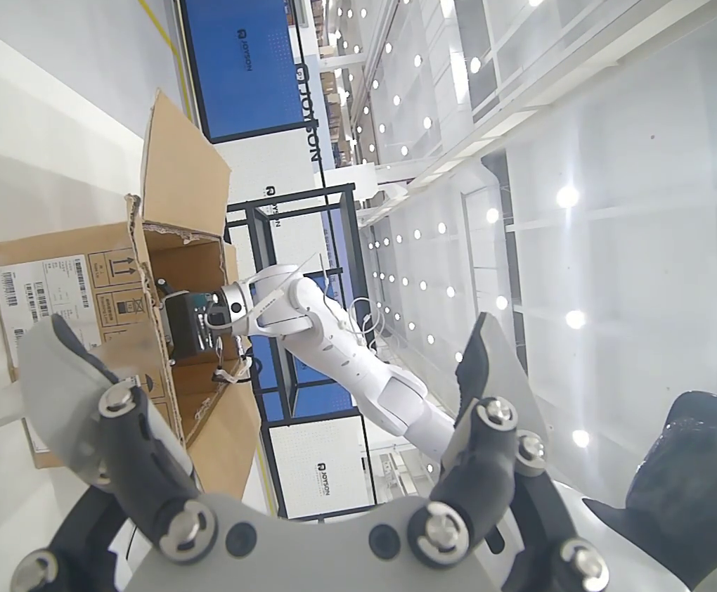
z offset the point at (x=190, y=52) from the point at (x=250, y=213) = 180.3 centimetres.
the point at (x=251, y=315) distance from lens = 44.6 centimetres.
which farther the point at (x=1, y=507) vs the point at (x=226, y=293) = The point at (x=226, y=293).
